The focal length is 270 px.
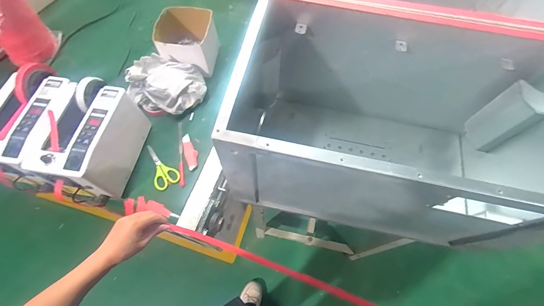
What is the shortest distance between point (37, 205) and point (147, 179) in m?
1.09

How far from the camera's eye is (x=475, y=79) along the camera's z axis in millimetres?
573

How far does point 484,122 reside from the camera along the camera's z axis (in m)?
0.58

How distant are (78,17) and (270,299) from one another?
1.28 meters

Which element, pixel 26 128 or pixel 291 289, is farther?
pixel 291 289

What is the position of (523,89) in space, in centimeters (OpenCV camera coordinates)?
(45.9, -11.7, 50.2)

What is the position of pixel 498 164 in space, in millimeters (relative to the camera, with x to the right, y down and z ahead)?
(495, 26, 598)

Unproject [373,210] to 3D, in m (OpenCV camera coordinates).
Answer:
(0.189, 0.107, 0.511)

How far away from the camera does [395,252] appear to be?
4.904ft

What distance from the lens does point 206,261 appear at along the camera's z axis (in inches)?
51.22

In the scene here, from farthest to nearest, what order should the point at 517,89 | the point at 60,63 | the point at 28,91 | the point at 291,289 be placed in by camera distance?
the point at 291,289 → the point at 60,63 → the point at 28,91 → the point at 517,89

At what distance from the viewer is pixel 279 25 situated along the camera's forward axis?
504 mm

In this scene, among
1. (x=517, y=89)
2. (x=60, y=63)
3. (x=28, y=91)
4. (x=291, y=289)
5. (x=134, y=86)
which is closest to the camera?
(x=517, y=89)

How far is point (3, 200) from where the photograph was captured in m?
1.26

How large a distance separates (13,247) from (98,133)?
1.26 meters

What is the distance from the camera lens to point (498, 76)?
545 millimetres

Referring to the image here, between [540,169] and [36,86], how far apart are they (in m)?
1.04

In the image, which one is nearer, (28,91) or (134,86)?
(28,91)

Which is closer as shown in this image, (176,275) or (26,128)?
(26,128)

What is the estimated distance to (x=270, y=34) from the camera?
49.5 centimetres

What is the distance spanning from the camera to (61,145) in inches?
21.07

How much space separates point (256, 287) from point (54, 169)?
3.025 feet

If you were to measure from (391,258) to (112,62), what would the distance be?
154.8 centimetres
